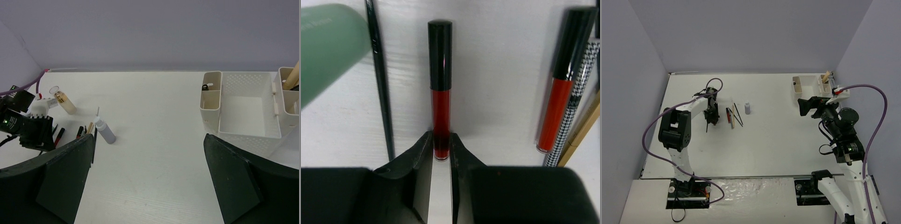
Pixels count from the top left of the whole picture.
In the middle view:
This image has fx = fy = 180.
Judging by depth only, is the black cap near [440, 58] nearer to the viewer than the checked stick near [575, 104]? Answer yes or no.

Yes.

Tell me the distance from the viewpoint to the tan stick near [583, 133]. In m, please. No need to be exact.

About 0.14 meters.

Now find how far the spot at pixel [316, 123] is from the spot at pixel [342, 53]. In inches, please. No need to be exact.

About 3 inches.

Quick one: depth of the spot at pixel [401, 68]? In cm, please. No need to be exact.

About 12 centimeters.

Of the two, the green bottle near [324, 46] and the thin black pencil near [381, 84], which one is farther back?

The thin black pencil.

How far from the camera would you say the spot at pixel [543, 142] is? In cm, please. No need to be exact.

About 14 centimeters.

